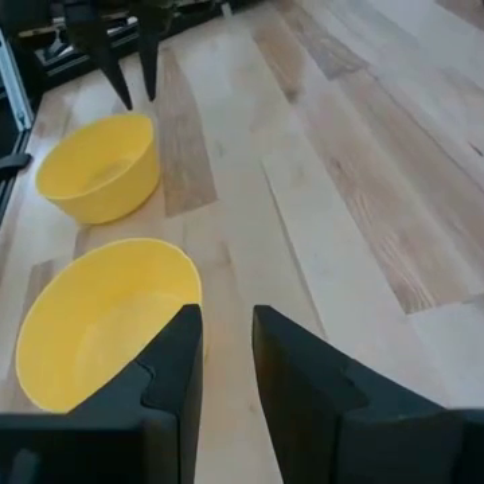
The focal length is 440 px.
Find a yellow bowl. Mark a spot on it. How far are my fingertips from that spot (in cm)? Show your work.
Where the fingertips would meet: at (226, 320), depth ≈ 10.9 cm
Yellow bowl: at (116, 296), depth ≈ 31.0 cm
Forward = object depth − fingertip depth = 31.0 − 10.9 = 20.1 cm
Right of the fingertips ≈ -5.9 cm
Down from the fingertips ≈ 1.7 cm
Total distance = √(forward² + right² + down²) = √(20.1² + (-5.9)² + 1.7²) = 21.0 cm
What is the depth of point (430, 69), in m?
0.37
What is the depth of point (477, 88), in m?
0.34
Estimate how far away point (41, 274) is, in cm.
38.1
